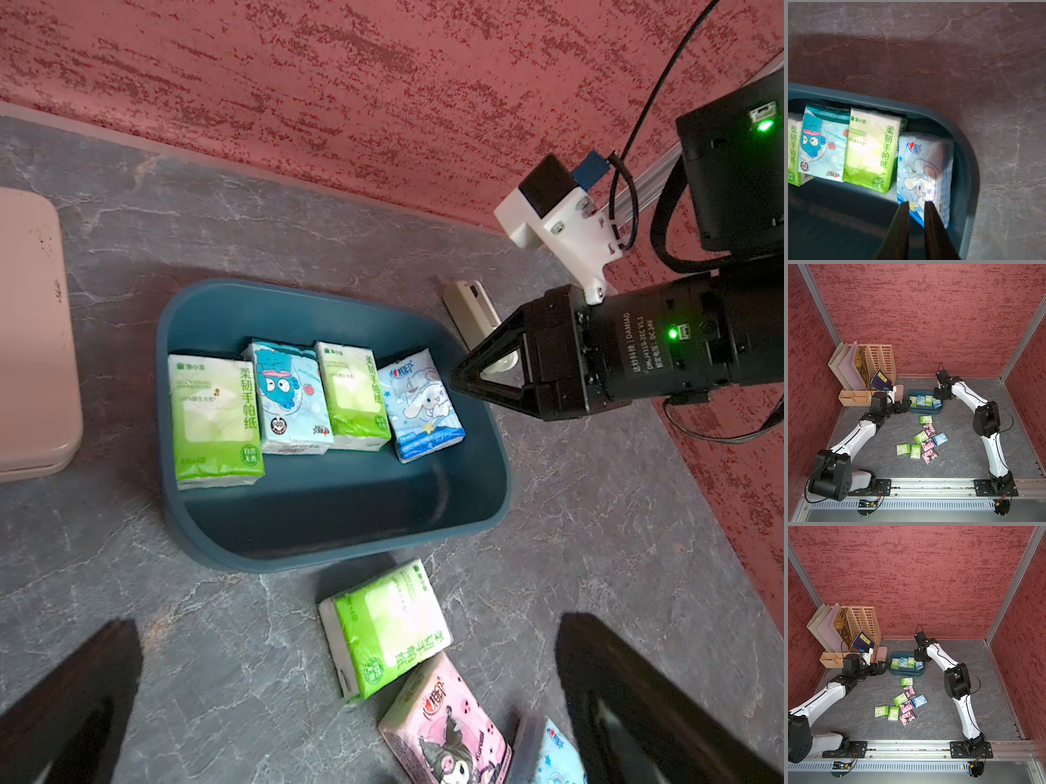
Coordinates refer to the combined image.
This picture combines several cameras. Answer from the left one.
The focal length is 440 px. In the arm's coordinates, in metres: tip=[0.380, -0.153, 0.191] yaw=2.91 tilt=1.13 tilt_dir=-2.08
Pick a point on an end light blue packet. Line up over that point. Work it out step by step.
End light blue packet: at (419, 405)
Where the gripper would land: (174, 677)
Offset right in the image ≈ 0.145 m
Offset up in the image ≈ 0.174 m
Image right, in the arm's axes = (cos(yaw), sin(yaw)) = (cos(2.91), sin(2.91)) = (-0.973, 0.230)
Image up, in the arm's axes = (-sin(yaw), cos(yaw)) = (-0.230, -0.973)
Move = offset right * image right + offset up * image up = 0.145 * (-0.973, 0.230) + 0.174 * (-0.230, -0.973) = (-0.181, -0.136) m
Goal = tip + move = (0.380, -0.153) + (-0.181, -0.136) = (0.199, -0.289) m
Distance to move = sqrt((-0.181)^2 + (-0.136)^2) = 0.226 m
Lined up already (within 0.02 m)? 0.226 >= 0.02, so no
